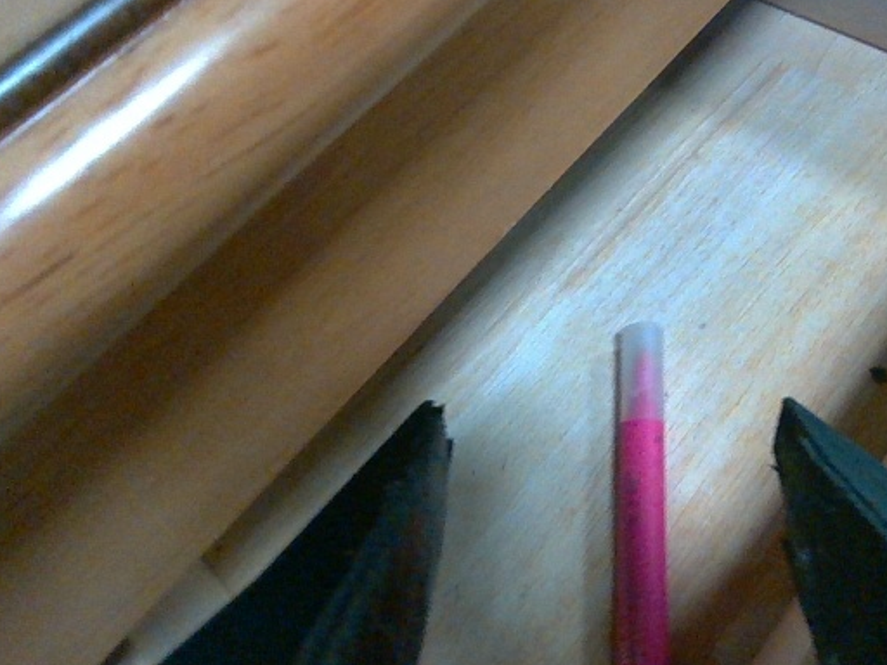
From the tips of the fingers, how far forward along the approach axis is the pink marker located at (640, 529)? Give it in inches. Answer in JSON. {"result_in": 2.8}
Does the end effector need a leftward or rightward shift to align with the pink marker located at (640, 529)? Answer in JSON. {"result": "right"}
